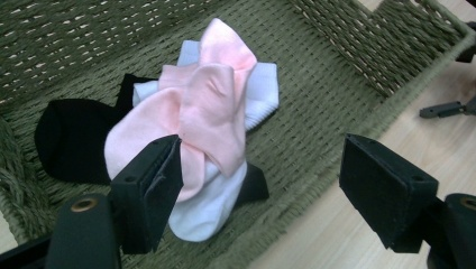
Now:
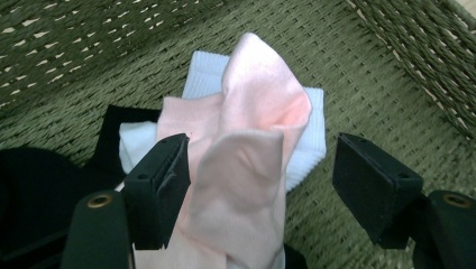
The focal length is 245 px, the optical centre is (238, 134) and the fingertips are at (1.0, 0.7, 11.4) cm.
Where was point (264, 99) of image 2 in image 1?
[225, 56]
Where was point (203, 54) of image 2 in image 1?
[190, 42]
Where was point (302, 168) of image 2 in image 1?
[259, 112]
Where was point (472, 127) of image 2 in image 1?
[386, 88]
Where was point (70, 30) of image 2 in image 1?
[101, 24]
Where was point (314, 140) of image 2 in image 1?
[269, 96]
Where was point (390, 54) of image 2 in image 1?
[328, 41]
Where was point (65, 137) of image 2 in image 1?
[94, 97]
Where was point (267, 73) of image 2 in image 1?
[226, 40]
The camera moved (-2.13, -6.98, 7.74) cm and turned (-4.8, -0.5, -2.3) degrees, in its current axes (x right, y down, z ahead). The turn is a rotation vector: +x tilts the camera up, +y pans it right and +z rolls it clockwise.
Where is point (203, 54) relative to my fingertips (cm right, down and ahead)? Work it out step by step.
Same point in image 1: (190, 42)
Lens distortion: small
With the camera's turn undone = (190, 42) rotated by (4.8, 0.5, 2.3) degrees = (195, 16)
Shift in y = 16 - 54 = -38 px
Pixels from centre = 16 - 134 = -118 px
Depth = (focal length * move down - pixels from centre * move ahead) / shift = (245 * (-6.98) - (-118) * 7.74) / (-38) = (-1710.1 - (-913.32)) / (-38) = -796.78 / (-38) = 21.0 cm
Right of the camera = (x - centre x) * depth / focal length = (203 - 238) * 21.0 / 245 = -3.0 cm
Down from the camera = (y - centre y) * depth / focal length = (54 - 134) * 21.0 / 245 = -6.9 cm
Offset = (right, down, depth) - fingertips = (-3.0, -6.9, 21.0) - (1.0, 0.7, 11.4) = (-4.0, -7.6, 9.6) cm
Would the fingertips close on that exact spot? no
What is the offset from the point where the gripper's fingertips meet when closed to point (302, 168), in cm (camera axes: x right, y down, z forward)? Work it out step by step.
Same point in image 1: (259, 112)
Lens distortion: small
With the camera's turn undone = (259, 112) rotated by (4.8, 0.5, 2.3) degrees = (263, 92)
Shift in y = 92 - 168 = -76 px
Pixels from centre = 92 - 134 = -42 px
Depth = (focal length * move down - pixels from centre * move ahead) / shift = (245 * (-6.98) - (-42) * 7.74) / (-76) = (-1710.1 - (-325.08)) / (-76) = -1385.02 / (-76) = 18.2 cm
Right of the camera = (x - centre x) * depth / focal length = (302 - 238) * 18.2 / 245 = 4.8 cm
Down from the camera = (y - centre y) * depth / focal length = (168 - 134) * 18.2 / 245 = 2.5 cm
Offset = (right, down, depth) - fingertips = (4.8, 2.5, 18.2) - (1.0, 0.7, 11.4) = (3.8, 1.8, 6.8) cm
Would the fingertips close on that exact spot? no
